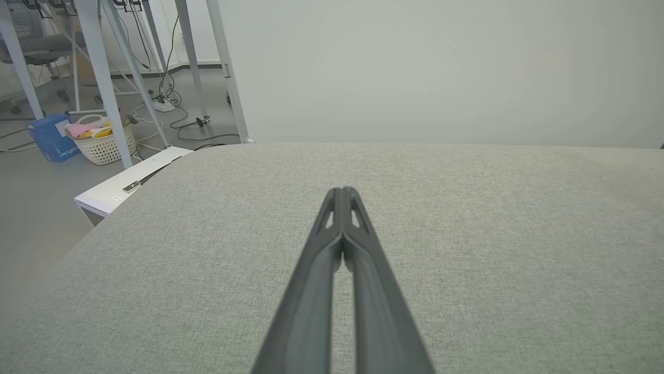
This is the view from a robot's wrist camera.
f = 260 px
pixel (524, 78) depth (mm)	573
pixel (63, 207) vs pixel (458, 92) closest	pixel (458, 92)
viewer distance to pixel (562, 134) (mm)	634
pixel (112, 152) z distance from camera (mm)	1187
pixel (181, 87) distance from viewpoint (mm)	2238
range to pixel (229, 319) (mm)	210
